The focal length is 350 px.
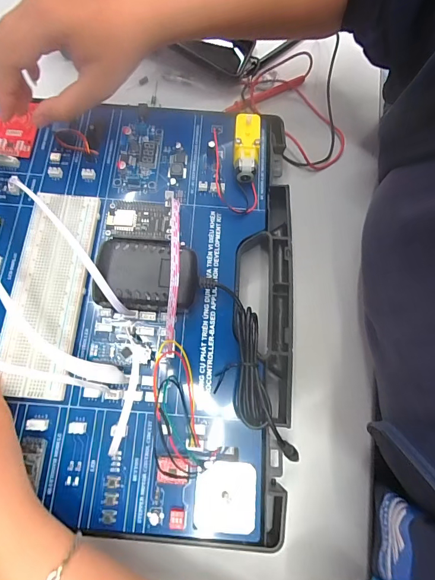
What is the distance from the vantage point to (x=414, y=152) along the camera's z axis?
0.786ft

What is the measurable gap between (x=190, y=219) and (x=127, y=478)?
0.675 ft

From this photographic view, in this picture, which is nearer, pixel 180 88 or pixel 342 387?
pixel 342 387

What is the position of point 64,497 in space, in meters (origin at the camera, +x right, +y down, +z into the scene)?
(-0.107, 0.142, 0.258)

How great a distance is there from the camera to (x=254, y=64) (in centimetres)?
38.0

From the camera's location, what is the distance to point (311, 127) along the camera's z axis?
14.86 inches

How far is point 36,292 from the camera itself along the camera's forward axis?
0.275m

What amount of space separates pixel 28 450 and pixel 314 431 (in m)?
0.222

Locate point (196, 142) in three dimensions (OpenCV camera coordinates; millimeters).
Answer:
(-21, -144, 329)

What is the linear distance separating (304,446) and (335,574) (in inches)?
3.43

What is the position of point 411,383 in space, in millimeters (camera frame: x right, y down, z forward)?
(121, 57, 234)

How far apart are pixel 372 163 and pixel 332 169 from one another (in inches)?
1.76

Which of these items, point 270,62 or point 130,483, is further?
point 270,62

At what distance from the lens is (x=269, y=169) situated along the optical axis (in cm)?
32.4

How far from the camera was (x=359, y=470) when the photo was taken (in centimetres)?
31.2

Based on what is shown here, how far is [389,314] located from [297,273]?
0.110m

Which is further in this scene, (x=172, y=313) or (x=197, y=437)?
(x=197, y=437)

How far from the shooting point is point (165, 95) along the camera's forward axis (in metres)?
0.377

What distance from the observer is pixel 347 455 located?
314 mm

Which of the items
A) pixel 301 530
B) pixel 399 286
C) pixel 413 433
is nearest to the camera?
pixel 413 433

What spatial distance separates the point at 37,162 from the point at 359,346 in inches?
13.52

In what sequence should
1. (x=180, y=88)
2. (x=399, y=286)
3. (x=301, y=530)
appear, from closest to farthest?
(x=399, y=286)
(x=301, y=530)
(x=180, y=88)

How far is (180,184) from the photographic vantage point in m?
0.315
